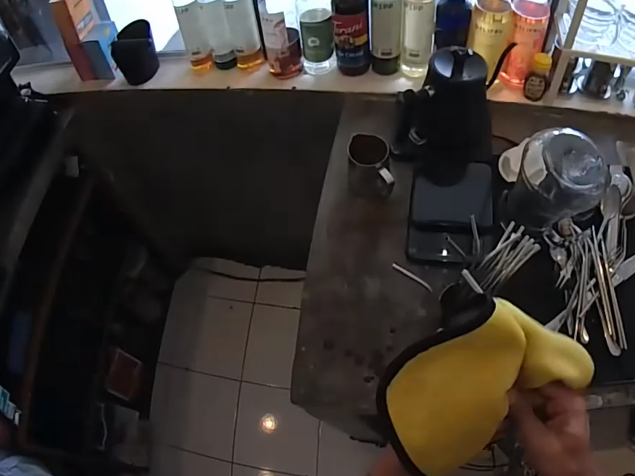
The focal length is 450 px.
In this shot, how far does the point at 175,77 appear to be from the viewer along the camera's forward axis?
0.99 meters

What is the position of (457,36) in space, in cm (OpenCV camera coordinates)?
(25.8, -40.0, 78.2)

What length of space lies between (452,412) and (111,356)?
4.422ft

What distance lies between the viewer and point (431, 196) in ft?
2.66

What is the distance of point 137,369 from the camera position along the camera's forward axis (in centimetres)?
143.9

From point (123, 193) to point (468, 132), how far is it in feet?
3.55

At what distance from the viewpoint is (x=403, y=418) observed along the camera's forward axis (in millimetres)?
325

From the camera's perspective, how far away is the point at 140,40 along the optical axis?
3.091 ft

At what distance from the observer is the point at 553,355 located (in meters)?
0.31

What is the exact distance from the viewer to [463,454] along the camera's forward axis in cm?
32.9

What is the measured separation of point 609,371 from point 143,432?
55.40 inches

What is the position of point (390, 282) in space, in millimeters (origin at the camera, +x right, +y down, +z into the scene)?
(113, 70, 694)

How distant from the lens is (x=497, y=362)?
12.20 inches

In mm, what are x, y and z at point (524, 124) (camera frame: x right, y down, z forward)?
(401, -225, 785)

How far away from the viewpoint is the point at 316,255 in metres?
0.73
